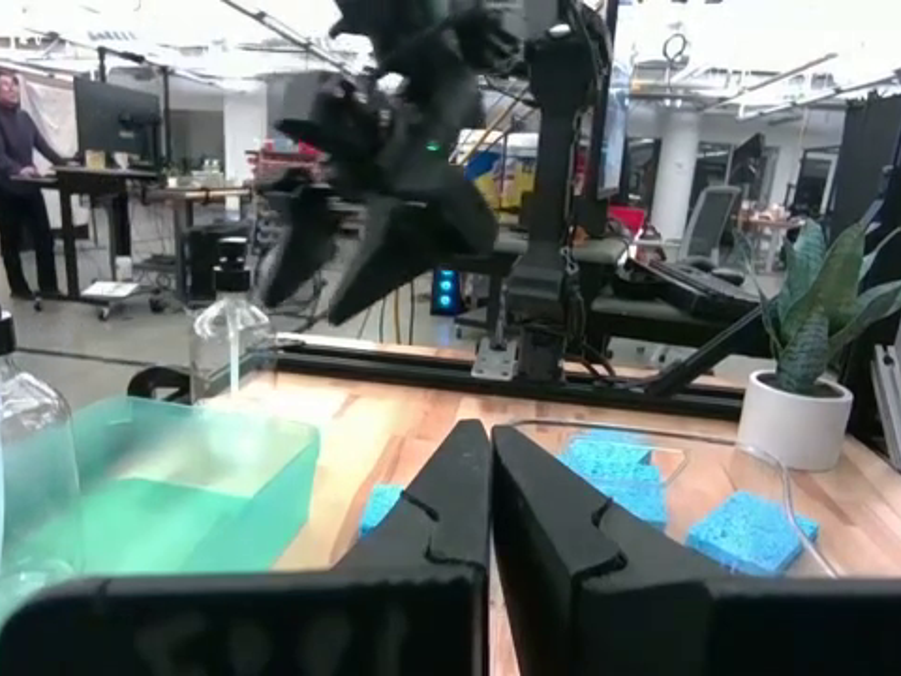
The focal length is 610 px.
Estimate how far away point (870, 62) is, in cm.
365.0
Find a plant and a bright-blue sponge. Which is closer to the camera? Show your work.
Plant: at (819, 312), depth ≈ 58.9 cm
Bright-blue sponge: at (744, 536), depth ≈ 48.2 cm
Comparison: 48.2 < 58.9
Answer: bright-blue sponge
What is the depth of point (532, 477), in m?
0.083
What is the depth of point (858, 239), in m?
0.575
